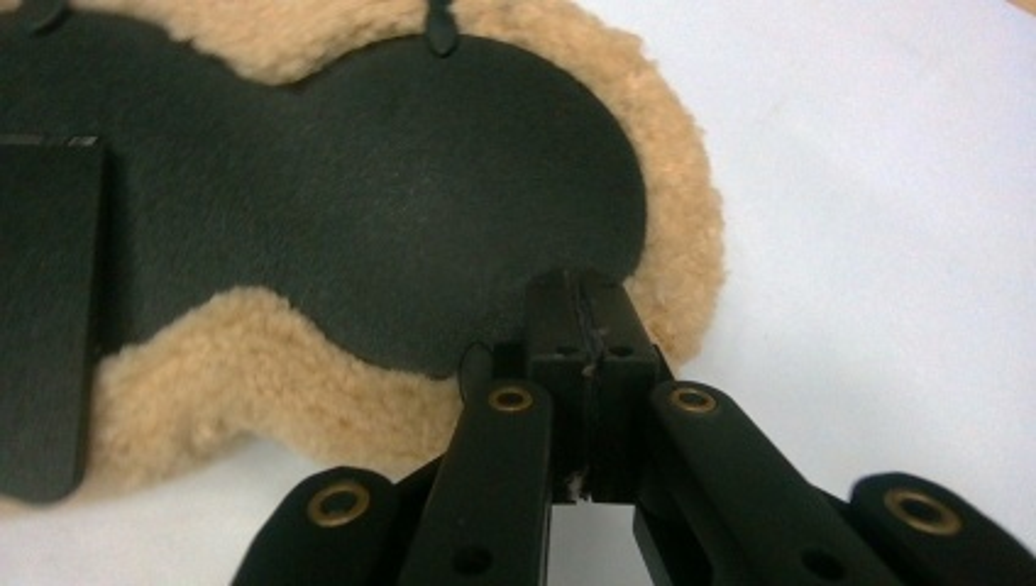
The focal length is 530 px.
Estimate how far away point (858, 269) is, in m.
0.16
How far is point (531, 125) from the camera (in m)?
0.14
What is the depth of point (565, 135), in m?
0.14
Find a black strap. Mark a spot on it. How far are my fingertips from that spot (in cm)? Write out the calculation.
Where the fingertips would meet: at (558, 333), depth ≈ 11.2 cm
Black strap: at (45, 318), depth ≈ 9.4 cm
Ahead = object depth - fingertip depth = 9.4 - 11.2 = -1.8 cm
Right of the fingertips ≈ -9.3 cm
Down from the fingertips ≈ -0.4 cm
Straight-line distance = √(ahead² + right² + down²) = √((-1.8)² + (-9.3)² + (-0.4)²) = 9.5 cm
